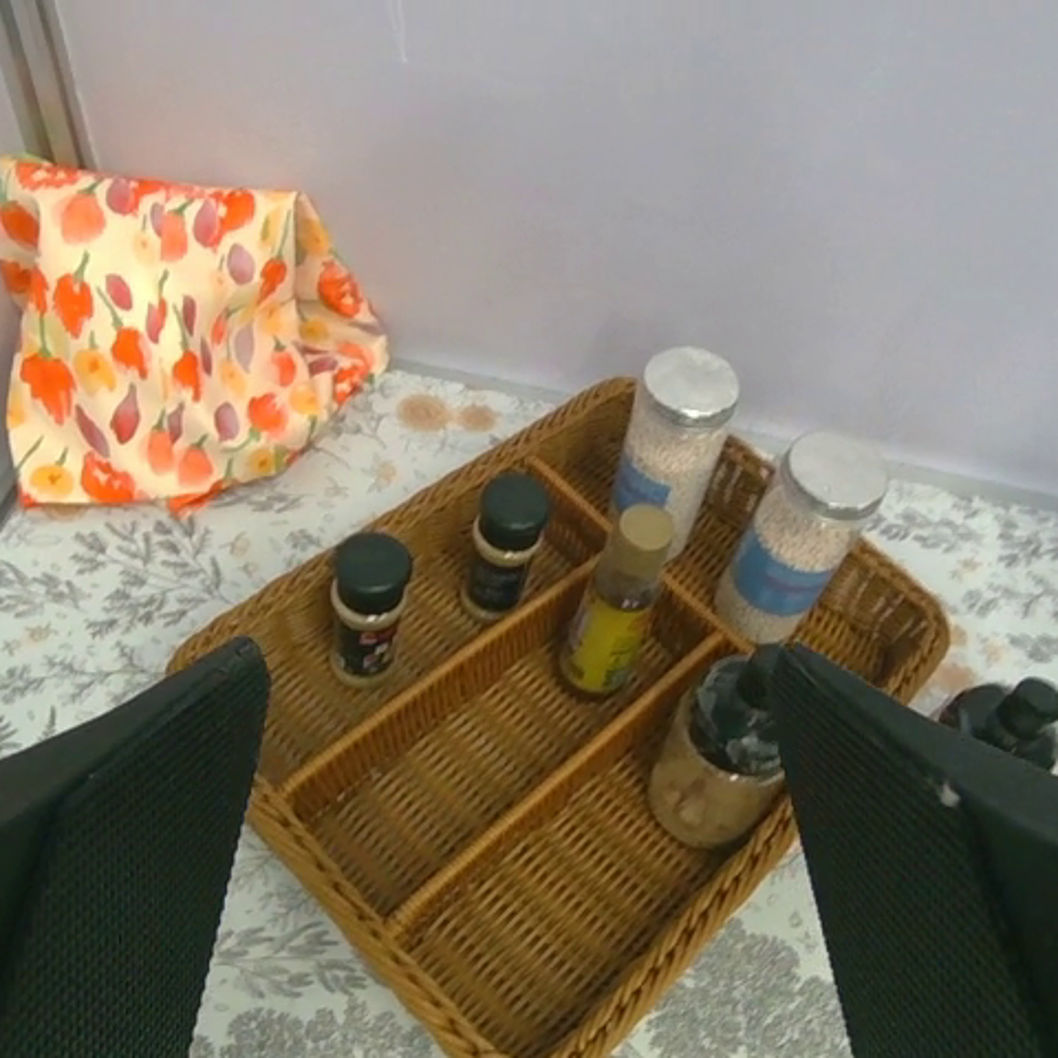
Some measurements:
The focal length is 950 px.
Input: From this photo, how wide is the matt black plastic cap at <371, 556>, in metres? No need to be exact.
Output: 0.04 m
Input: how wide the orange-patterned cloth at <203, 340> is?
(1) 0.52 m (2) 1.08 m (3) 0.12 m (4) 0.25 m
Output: (4)
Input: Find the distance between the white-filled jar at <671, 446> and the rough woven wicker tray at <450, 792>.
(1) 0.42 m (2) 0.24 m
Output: (2)
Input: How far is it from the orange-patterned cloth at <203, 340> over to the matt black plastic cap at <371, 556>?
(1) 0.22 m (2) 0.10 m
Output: (1)
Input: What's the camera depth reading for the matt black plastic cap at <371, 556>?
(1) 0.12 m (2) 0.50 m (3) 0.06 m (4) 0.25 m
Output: (2)
